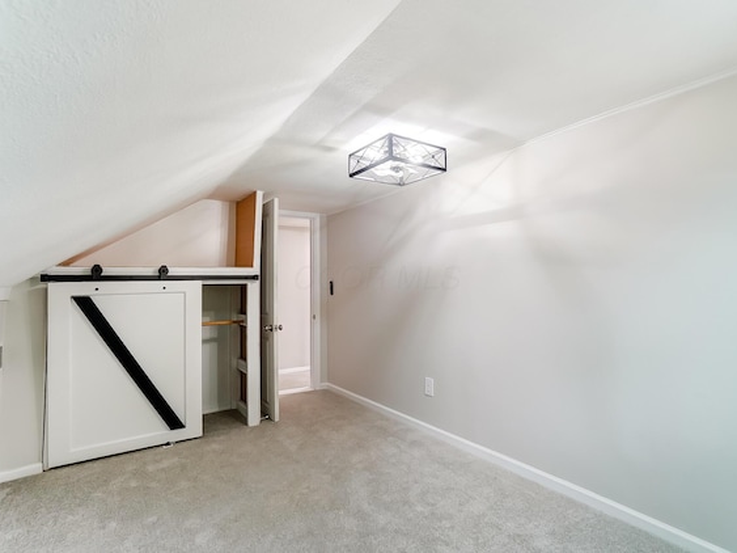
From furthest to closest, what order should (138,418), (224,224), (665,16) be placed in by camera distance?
1. (224,224)
2. (138,418)
3. (665,16)

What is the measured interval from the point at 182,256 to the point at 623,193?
3.58 m

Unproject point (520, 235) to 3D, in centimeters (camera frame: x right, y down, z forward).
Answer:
(98, -27, 245)

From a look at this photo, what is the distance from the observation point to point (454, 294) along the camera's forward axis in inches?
115

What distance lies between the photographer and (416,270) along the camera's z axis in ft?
10.8

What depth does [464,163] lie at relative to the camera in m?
2.79

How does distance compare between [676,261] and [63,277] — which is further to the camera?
[63,277]

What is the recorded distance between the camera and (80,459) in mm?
2624

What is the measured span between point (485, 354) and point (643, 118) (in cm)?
165

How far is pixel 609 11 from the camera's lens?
4.03 feet

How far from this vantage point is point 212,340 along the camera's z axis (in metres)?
3.84

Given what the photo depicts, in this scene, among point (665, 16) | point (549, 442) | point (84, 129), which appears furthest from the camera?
point (549, 442)

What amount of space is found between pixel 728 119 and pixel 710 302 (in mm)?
800

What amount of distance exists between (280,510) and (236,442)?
1.06 meters

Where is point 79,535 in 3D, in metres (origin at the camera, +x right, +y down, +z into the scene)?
(-1.39, 1.24, 1.87)

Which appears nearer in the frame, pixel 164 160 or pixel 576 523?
pixel 164 160

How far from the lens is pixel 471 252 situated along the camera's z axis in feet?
9.10

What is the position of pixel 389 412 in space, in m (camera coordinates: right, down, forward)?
(0.20, 1.26, 3.56)

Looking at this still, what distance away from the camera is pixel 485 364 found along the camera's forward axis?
268 cm

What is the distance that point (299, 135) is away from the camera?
2252 mm

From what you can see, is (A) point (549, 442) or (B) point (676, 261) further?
(A) point (549, 442)

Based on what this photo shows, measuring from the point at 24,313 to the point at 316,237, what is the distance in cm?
267

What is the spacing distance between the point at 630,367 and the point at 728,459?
50 centimetres
